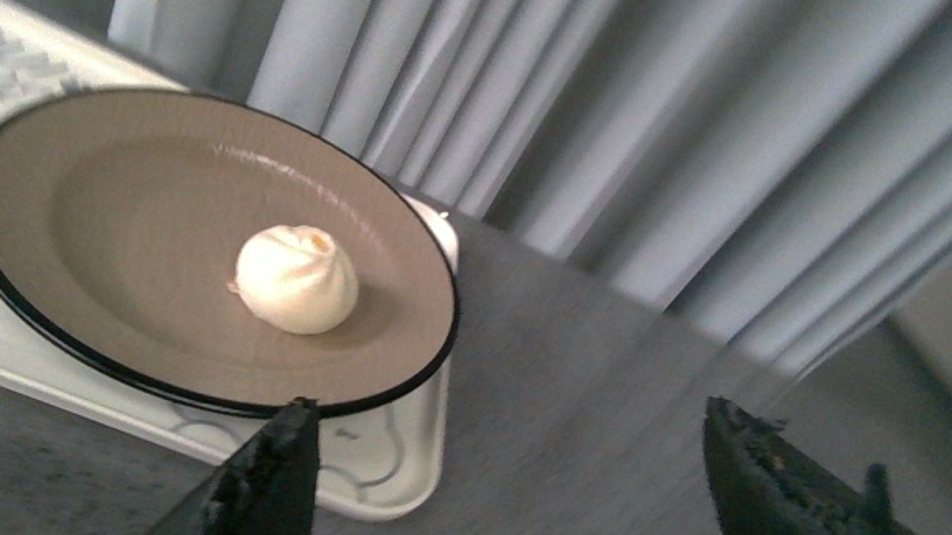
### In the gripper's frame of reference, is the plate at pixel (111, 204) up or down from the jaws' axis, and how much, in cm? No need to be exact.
Move the gripper 6 cm down.

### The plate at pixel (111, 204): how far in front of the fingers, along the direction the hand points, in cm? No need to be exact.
The plate at pixel (111, 204): 22 cm.

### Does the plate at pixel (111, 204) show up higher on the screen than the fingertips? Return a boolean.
True.

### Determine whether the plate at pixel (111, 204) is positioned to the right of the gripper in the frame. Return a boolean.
false

